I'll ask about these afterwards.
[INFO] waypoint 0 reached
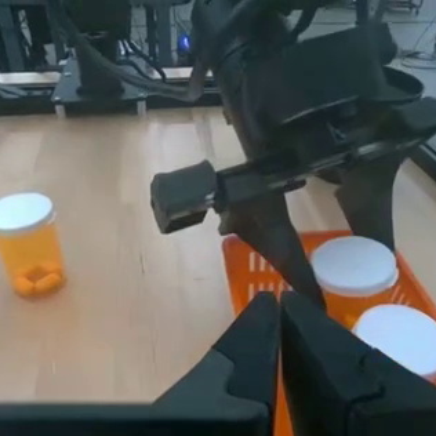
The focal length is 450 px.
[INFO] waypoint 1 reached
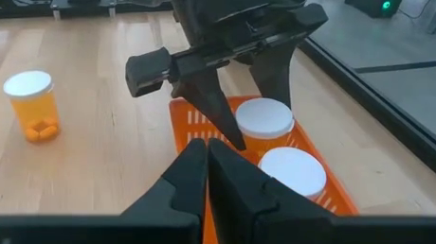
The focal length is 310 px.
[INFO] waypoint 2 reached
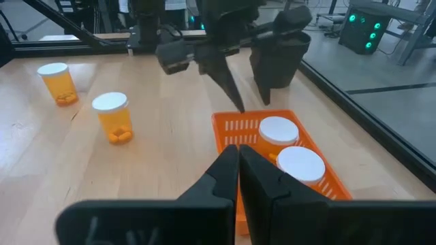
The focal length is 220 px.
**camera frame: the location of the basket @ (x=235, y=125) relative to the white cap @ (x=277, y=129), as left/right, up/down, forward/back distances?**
0.048 metres to the left, then 0.004 metres up, then 0.040 metres forward

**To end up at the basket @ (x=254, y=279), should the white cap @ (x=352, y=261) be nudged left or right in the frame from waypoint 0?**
Left

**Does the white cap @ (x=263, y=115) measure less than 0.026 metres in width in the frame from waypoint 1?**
No

